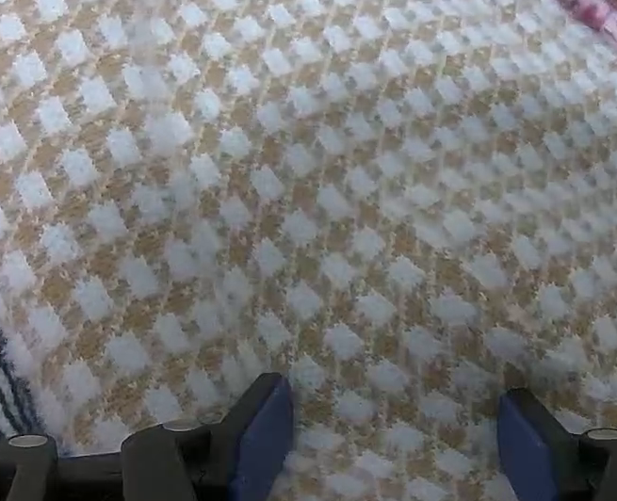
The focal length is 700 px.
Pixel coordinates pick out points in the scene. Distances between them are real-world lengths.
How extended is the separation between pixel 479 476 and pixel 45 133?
5.03 inches

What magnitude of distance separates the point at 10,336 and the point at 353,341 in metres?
0.080

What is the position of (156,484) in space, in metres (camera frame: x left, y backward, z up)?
(0.020, -0.086, -0.030)

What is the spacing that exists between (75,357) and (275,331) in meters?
0.045

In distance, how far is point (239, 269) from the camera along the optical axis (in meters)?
0.159

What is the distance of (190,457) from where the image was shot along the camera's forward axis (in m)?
0.103

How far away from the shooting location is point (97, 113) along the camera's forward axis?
16.0 centimetres

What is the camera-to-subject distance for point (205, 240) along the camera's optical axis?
0.520ft

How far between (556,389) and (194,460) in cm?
9.3

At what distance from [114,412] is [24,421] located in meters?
0.028

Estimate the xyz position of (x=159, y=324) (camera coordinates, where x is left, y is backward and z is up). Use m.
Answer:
(0.033, -0.151, -0.016)

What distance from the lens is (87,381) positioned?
0.480ft

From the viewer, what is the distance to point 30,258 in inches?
5.99

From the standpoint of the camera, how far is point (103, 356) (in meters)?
0.147

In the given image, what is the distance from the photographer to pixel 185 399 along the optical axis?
0.147 m

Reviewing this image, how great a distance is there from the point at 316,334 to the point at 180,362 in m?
0.031

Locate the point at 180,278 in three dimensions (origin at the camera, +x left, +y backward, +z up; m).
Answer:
(0.029, -0.154, -0.006)

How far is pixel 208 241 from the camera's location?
0.159 meters
